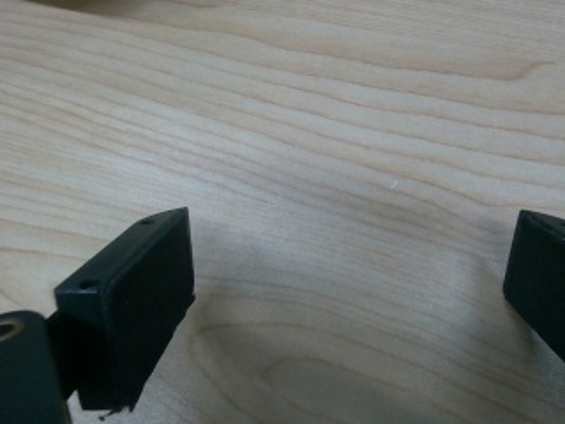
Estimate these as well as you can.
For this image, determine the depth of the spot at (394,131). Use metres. 0.125
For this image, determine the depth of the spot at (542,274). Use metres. 0.073
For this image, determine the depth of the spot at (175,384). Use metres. 0.096
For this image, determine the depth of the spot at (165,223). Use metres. 0.082
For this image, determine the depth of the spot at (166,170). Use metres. 0.129
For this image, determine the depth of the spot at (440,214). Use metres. 0.109
